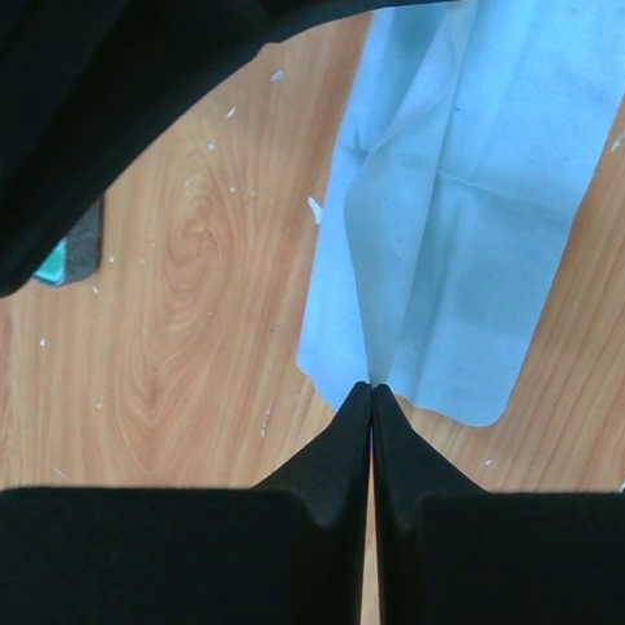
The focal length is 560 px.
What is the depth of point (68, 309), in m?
0.242
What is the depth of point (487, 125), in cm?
15.3
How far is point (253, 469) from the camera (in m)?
0.224
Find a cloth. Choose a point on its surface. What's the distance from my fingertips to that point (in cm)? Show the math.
Where the fingertips would meet: pixel (370, 388), depth ≈ 14.9 cm
Cloth: pixel (491, 78), depth ≈ 15.0 cm
Ahead = object depth - fingertip depth = 15.0 - 14.9 = 0.1 cm
Right of the fingertips ≈ 3.2 cm
Down from the fingertips ≈ -8.3 cm
Distance = sqrt(ahead^2 + right^2 + down^2) = sqrt(0.1^2 + 3.2^2 + (-8.3)^2) = 8.9 cm
